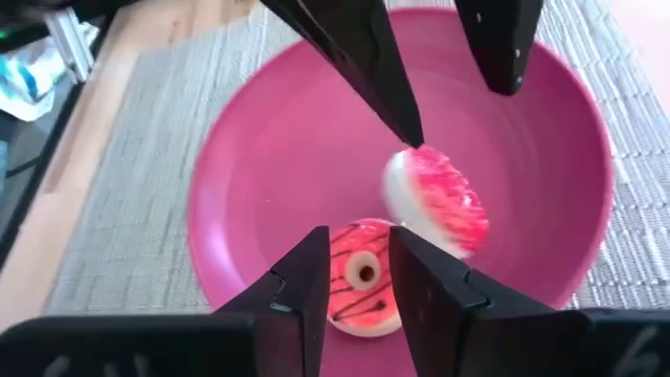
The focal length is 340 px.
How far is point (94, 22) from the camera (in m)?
0.375
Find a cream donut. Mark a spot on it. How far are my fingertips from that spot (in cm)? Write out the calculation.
Where the fingertips would meet: at (367, 247), depth ≈ 10.9 cm
Cream donut: at (363, 314), depth ≈ 12.5 cm
Forward = object depth − fingertip depth = 12.5 − 10.9 = 1.6 cm
Right of the fingertips ≈ 0.0 cm
Down from the fingertips ≈ 2.8 cm
Straight-line distance = √(forward² + right² + down²) = √(1.6² + 0.0² + 2.8²) = 3.2 cm
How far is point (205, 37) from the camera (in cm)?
30.9
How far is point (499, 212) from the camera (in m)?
0.149
